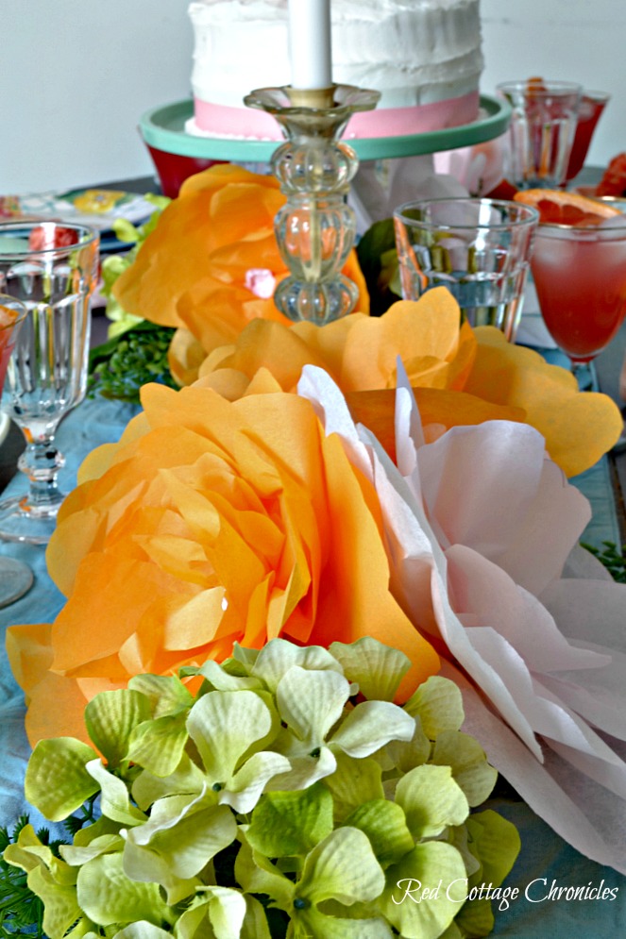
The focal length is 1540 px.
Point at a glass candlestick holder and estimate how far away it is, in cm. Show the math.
Pixel: (314, 196)
Edge pixels: (313, 91), (316, 323)
Size in the image = sqrt((316 - 313)**2 + (323 - 91)**2) = 232 px
Real size ~ 14.5 cm
Distance = focal length * real size / size in the image = 1540 * 14.5 / 232 = 96.2 cm
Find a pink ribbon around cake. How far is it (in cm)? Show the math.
Pixel: (356, 125)
Edge pixels: (192, 127), (475, 116)
Size in the image = sqrt((475 - 192)**2 + (127 - 116)**2) = 283 px
Real size ~ 20.4 cm
Distance = focal length * real size / size in the image = 1540 * 20.4 / 283 = 111.0 cm
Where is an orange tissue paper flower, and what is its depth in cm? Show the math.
Pixel: (208, 551)
Edge pixels: (8, 642), (370, 483)
Size in the image = sqrt((370 - 8)**2 + (642 - 483)**2) = 395 px
Real size ~ 18.2 cm
Distance = focal length * real size / size in the image = 1540 * 18.2 / 395 = 71.0 cm
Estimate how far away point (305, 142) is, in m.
0.94
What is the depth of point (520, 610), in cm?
69.8
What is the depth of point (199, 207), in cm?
99.7
